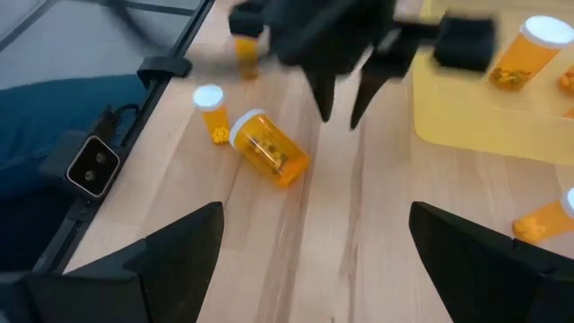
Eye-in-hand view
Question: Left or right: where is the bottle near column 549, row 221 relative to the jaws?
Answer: right

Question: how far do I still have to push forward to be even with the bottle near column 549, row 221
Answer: 97 mm

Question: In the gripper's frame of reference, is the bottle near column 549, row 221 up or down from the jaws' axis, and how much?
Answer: down: 65 mm

